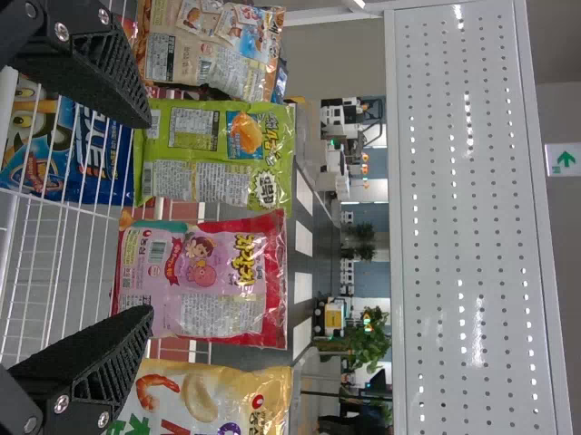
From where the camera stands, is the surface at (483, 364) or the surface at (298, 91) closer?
the surface at (483, 364)
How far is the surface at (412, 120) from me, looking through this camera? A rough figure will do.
approximately 19 in
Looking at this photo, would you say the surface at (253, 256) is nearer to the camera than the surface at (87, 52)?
nope
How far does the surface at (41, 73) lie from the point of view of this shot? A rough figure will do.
approximately 4 in
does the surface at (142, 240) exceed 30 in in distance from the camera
nope
